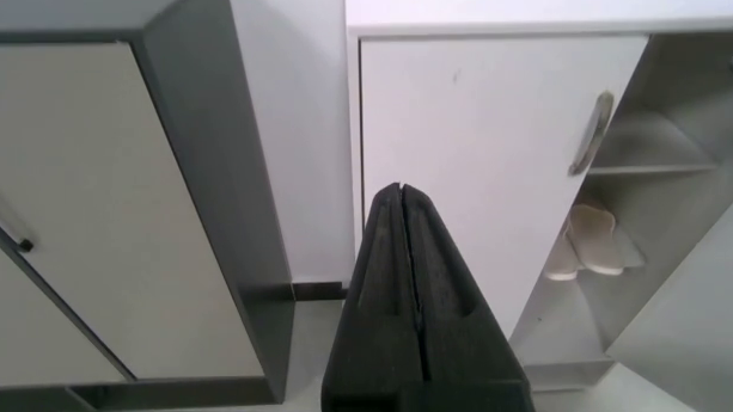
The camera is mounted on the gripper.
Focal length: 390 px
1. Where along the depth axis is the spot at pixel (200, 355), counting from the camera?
Approx. 67.5 centimetres
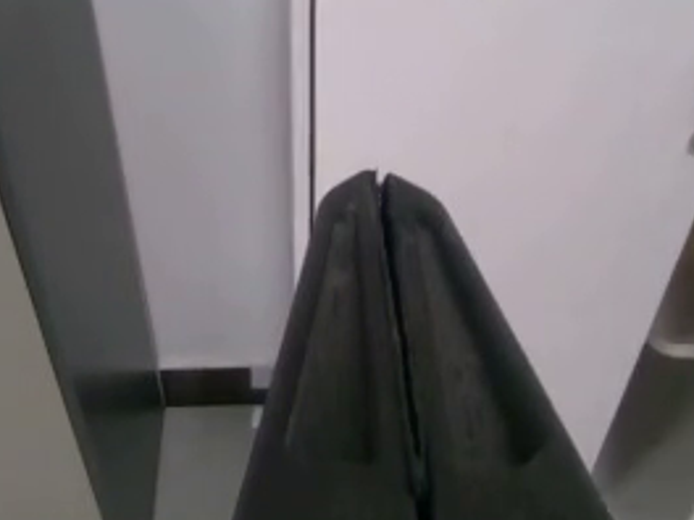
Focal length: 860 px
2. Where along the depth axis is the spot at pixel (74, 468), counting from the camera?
Approx. 73.4 centimetres
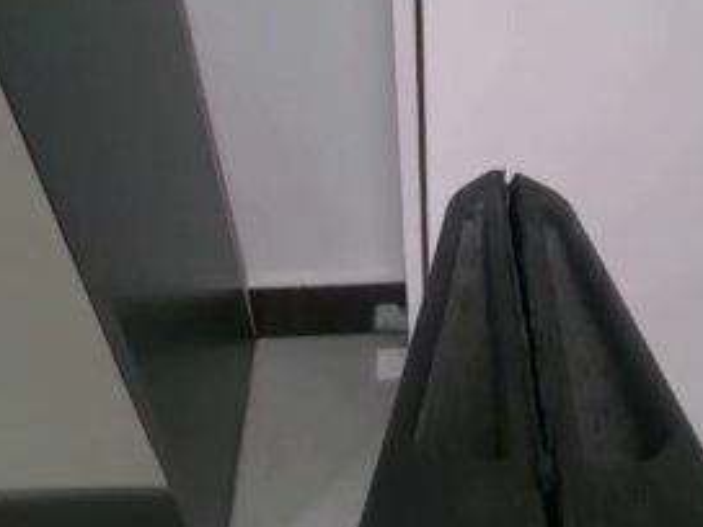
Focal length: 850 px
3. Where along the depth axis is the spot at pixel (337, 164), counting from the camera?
Approx. 77.5 centimetres
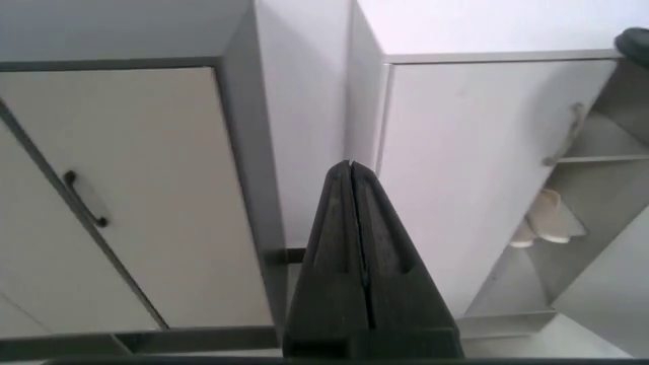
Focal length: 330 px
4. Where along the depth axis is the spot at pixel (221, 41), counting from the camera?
Approx. 37.9 centimetres
